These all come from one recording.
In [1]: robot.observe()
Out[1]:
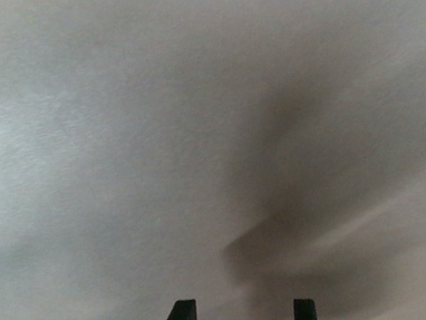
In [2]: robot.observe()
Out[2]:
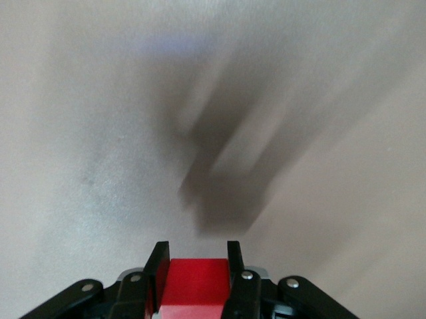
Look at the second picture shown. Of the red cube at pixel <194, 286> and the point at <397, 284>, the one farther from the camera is the point at <397, 284>.
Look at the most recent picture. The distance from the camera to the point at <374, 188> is seven inches.
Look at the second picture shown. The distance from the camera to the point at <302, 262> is eight inches.
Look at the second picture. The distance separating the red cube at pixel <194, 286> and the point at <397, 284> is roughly eight inches.
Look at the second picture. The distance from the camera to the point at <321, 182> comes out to seven inches.
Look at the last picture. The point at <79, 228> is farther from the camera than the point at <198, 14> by two inches.
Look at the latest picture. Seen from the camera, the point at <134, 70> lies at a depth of five inches.
